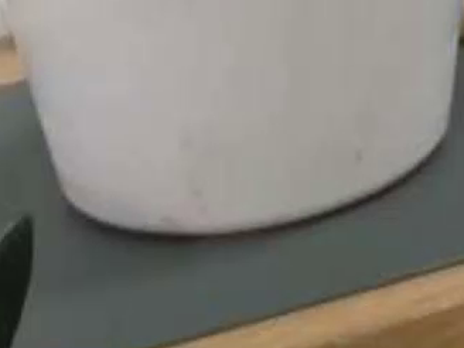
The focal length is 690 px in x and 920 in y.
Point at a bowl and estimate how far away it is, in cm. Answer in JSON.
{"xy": [242, 45], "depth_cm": 24.6}
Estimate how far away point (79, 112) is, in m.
0.269
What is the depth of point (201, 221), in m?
0.276
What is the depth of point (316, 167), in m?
0.276
